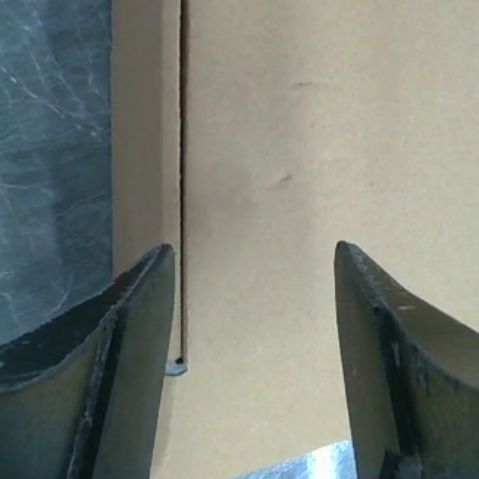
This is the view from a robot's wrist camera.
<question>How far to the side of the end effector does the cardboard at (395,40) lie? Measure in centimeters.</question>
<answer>4.7 cm to the right, roughly.</answer>
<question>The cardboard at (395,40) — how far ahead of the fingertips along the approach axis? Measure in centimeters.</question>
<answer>About 7.8 cm.</answer>
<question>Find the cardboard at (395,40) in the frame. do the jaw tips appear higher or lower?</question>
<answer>In the frame, the jaw tips appear lower than the cardboard at (395,40).</answer>
